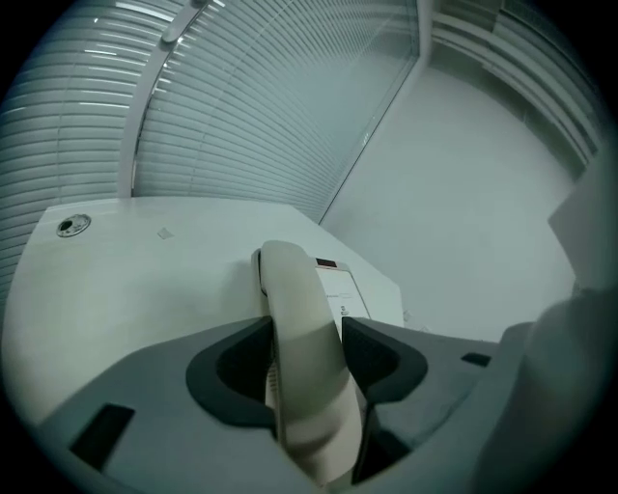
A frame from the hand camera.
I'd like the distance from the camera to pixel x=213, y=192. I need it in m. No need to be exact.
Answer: approx. 0.39 metres
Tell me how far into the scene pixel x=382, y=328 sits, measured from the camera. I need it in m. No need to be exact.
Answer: approx. 0.07 metres
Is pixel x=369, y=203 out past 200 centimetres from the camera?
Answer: no
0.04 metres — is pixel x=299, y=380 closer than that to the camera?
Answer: no
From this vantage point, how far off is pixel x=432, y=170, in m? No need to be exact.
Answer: approx. 0.79 metres
